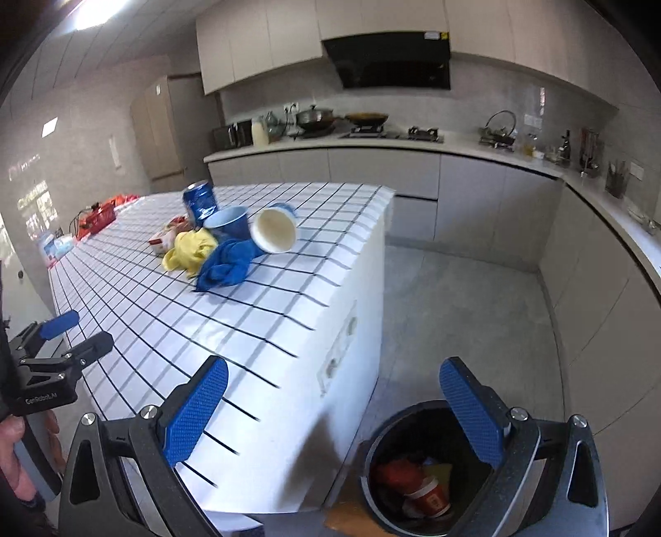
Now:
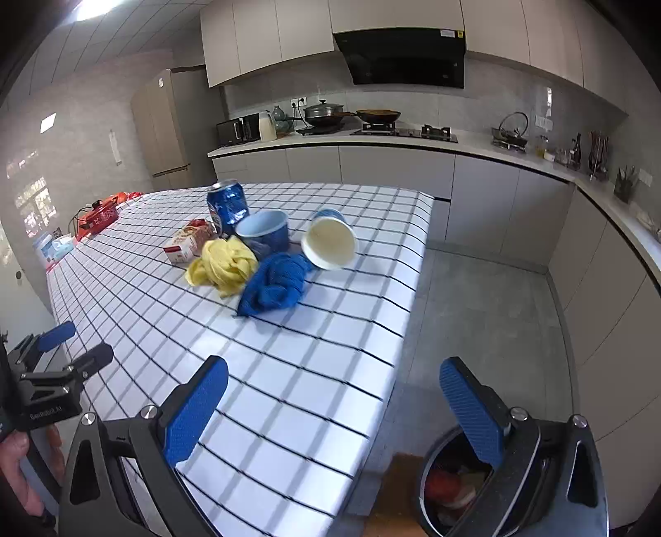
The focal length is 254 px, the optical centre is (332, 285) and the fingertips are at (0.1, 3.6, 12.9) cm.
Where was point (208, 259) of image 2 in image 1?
[178, 247]
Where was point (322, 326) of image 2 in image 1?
[258, 297]
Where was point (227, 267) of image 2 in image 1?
[193, 252]
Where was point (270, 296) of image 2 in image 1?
[216, 271]
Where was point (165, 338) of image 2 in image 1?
[141, 311]
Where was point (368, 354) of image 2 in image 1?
[290, 318]
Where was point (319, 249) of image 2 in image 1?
[265, 235]
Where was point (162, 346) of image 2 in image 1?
[138, 316]
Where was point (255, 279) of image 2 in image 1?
[209, 260]
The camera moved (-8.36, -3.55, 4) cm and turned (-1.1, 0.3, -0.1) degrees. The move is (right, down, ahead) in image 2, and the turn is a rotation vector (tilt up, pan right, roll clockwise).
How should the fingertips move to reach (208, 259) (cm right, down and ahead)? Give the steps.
Same point in image 1: (178, 247)
Lens distortion: too large to triangulate
Depth by eye ≈ 31.5 cm
Right of the camera ≈ -16.9 cm
Down from the camera ≈ -3.5 cm
Offset = (right, down, depth) − fingertips = (-16.9, -3.5, 31.5) − (0.1, 3.6, 12.9) = (-17.0, -7.1, 18.6) cm
Between the fingers? no
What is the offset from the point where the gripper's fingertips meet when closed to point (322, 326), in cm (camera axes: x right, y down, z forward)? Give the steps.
Same point in image 1: (258, 297)
Lens distortion: small
With the camera's turn undone = (258, 297) rotated by (1.1, -0.3, 0.1) degrees = (257, 292)
Parallax in x = 257 − 322 = -65 px
Pixels from centre = 257 − 332 = -75 px
Depth = (focal length × move right − pixels from centre × move ahead) / parallax = (254 × (-8.36) − (-75) × 4) / (-65) = (-2123.44 − (-300)) / (-65) = -1823.44 / (-65) = 28.1 cm
Right of the camera ≈ -1.2 cm
Down from the camera ≈ 4.7 cm
Offset = (right, down, depth) − fingertips = (-1.2, 4.7, 28.1) − (0.1, 3.6, 12.9) = (-1.3, 1.1, 15.2) cm
Between the fingers? no
